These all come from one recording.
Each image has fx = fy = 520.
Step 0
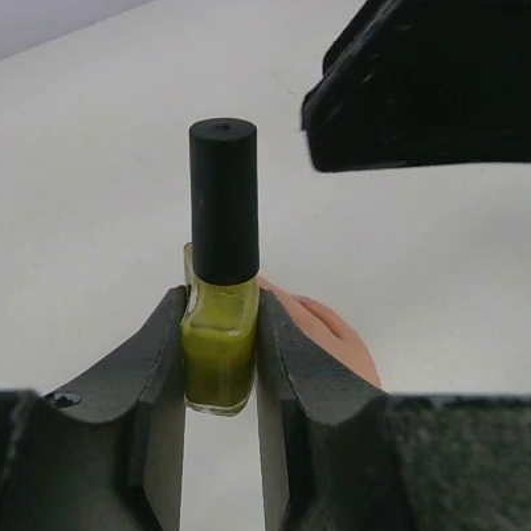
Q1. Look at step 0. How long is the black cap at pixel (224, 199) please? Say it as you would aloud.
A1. Four centimetres.

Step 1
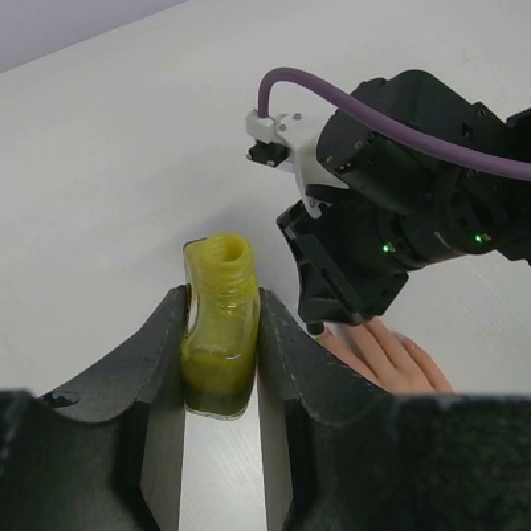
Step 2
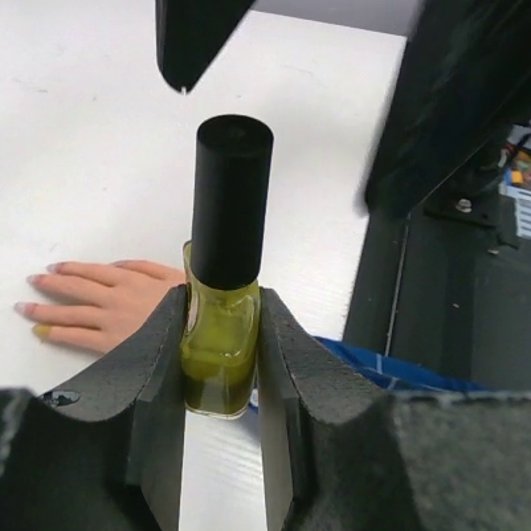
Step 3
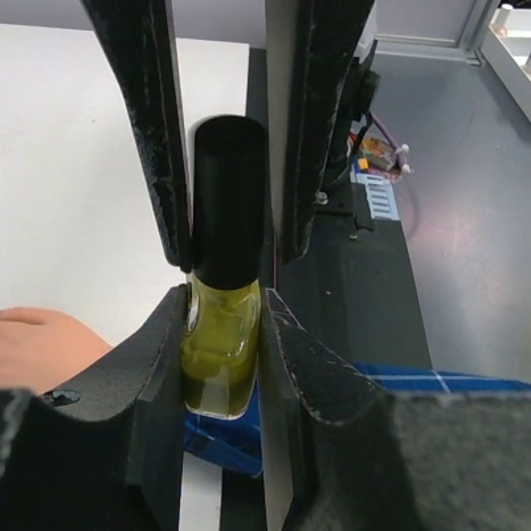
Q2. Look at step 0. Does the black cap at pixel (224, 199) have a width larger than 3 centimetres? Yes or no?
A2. No.

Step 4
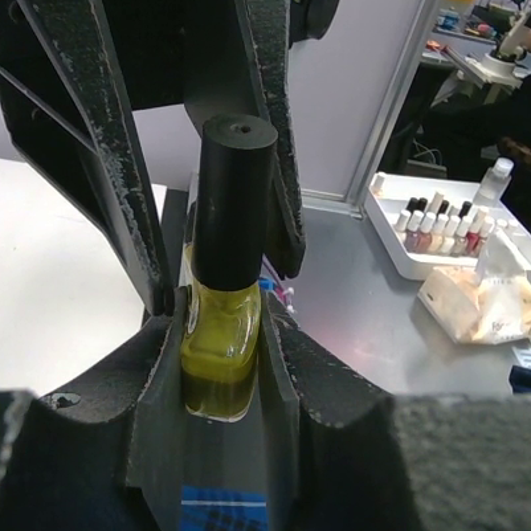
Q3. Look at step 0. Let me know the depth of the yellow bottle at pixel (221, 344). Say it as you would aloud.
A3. Eleven centimetres.

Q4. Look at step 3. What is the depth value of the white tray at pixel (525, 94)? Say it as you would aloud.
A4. Sixty-eight centimetres.

